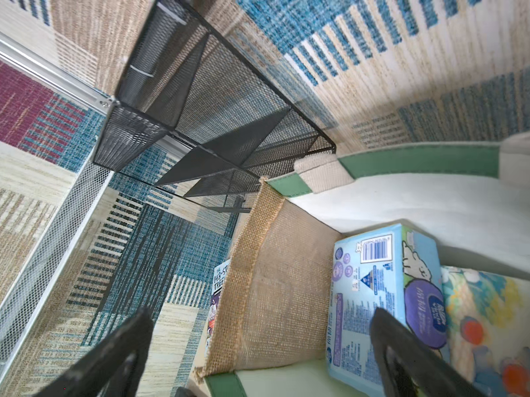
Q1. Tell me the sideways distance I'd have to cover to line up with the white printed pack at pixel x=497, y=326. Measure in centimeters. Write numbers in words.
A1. eighteen centimetres right

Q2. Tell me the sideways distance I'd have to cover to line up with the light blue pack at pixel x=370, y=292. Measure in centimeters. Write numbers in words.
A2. eleven centimetres right

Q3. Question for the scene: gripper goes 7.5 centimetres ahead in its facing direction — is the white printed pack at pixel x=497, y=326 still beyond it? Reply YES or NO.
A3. NO

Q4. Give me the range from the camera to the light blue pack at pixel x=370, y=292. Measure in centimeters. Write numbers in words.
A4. twenty-two centimetres

